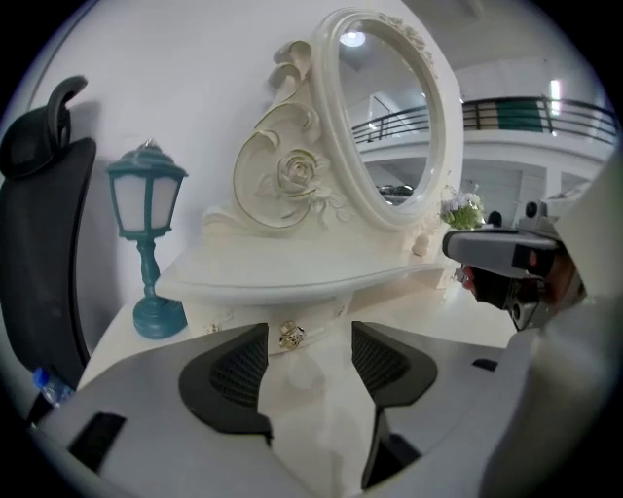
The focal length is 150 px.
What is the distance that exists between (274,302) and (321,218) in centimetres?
18.0

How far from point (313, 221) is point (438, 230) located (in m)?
0.554

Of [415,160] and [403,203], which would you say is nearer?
[403,203]

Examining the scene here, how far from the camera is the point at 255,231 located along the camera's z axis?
0.200 meters

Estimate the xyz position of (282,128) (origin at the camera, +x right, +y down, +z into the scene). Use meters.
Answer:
(-0.042, -0.167, 0.169)

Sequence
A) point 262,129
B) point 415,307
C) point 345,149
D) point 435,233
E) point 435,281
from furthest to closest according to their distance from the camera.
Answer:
point 435,233 > point 435,281 > point 415,307 > point 345,149 > point 262,129

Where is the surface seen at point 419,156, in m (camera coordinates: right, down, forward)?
(2.234, -1.950, 2.384)

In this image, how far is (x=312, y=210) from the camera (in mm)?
231

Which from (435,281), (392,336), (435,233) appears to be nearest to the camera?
(392,336)

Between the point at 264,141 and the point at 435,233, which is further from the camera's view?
the point at 435,233

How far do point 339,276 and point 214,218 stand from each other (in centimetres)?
17.1

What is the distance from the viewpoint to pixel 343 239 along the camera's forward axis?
0.282 meters

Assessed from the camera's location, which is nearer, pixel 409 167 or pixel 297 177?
pixel 297 177

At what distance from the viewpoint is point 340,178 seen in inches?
9.18

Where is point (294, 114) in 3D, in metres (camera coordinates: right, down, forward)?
(-0.026, -0.190, 0.164)

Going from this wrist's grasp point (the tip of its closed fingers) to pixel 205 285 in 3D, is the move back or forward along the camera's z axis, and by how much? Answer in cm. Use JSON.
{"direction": "back", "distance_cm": 3.2}

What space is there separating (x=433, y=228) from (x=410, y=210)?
20.4 cm

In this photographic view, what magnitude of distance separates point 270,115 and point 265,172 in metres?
0.083

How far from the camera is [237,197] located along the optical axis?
17.2 centimetres

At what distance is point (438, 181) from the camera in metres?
0.379

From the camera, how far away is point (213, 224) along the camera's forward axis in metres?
0.173

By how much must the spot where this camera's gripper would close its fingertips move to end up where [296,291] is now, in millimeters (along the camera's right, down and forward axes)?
(-19, -24, -12)

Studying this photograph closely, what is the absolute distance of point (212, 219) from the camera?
0.557 feet

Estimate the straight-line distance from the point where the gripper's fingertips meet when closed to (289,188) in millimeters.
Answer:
162

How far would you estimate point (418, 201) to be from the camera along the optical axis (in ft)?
1.253

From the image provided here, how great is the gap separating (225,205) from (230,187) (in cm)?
2.5

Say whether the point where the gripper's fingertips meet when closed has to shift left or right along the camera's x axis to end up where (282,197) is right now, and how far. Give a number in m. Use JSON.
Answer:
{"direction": "left", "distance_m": 0.050}
